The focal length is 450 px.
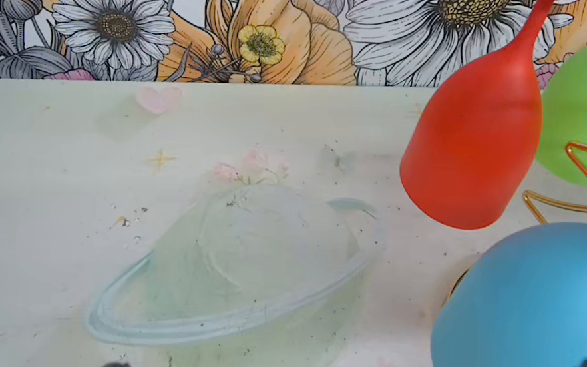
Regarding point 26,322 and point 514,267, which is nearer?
point 514,267

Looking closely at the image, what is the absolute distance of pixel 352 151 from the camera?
533 millimetres

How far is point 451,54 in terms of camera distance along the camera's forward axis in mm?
608

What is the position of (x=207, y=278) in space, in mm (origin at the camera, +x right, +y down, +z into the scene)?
(-74, 77, 428)

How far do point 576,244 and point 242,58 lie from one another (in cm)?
49.3

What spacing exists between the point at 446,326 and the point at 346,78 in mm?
443

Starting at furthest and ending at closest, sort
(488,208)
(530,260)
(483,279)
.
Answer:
(488,208) > (483,279) > (530,260)

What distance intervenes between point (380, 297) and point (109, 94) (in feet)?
1.257

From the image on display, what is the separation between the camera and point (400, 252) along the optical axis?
45.4 cm

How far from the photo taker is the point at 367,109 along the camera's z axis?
0.583 m

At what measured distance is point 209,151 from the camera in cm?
51.8

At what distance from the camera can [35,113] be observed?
53.5cm

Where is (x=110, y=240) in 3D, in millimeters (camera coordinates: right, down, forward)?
(-163, 46, 446)

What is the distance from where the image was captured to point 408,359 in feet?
1.286

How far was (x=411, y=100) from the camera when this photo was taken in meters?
0.600

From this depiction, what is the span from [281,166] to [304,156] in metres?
0.031

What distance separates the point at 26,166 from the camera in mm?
490

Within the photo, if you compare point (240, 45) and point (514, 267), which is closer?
point (514, 267)

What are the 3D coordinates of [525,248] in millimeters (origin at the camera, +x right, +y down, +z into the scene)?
(103, 27, 190)

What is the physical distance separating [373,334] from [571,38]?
1.679ft

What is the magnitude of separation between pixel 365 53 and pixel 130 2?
294 millimetres

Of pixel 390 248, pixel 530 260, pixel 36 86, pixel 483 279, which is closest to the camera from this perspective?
pixel 530 260

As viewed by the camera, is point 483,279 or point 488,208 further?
point 488,208
